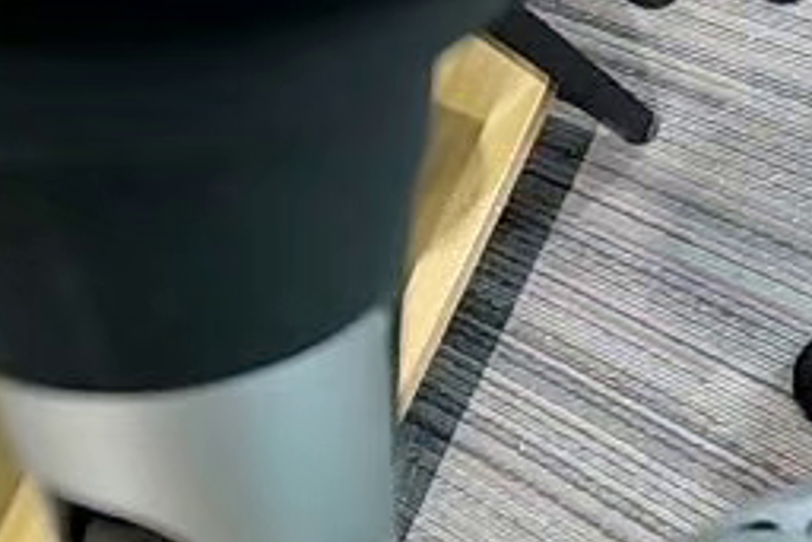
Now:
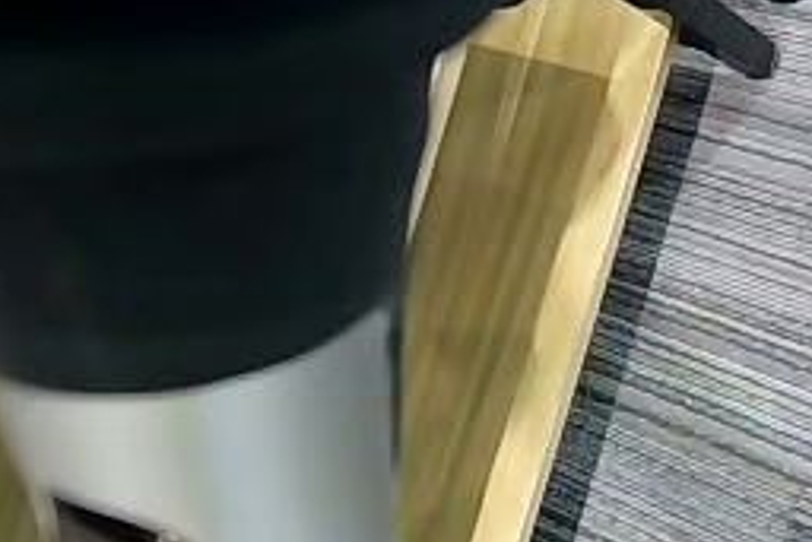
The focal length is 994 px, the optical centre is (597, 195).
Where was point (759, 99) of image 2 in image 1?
[634, 163]
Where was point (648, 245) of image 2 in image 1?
[508, 289]
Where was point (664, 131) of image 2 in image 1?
[538, 180]
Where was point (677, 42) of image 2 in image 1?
[558, 99]
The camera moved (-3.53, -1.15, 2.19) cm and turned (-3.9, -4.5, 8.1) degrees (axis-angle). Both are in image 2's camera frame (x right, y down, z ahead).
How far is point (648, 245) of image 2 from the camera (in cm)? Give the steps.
In image 1: (508, 289)
Lens distortion: small
Corrected for the turn = (508, 289) rotated by (3.9, 4.5, -8.1) degrees = (596, 227)
Shift in x = 596 − 648 = -52 px
Pixels from centre = 596 − 597 = -1 px
Depth = (focal length × move right − pixels from centre × move ahead) / shift = (994 × (-3.53) − (-1) × 2.19) / (-52) = (-3508.82 − (-2.19)) / (-52) = -3506.63 / (-52) = 67.4 cm
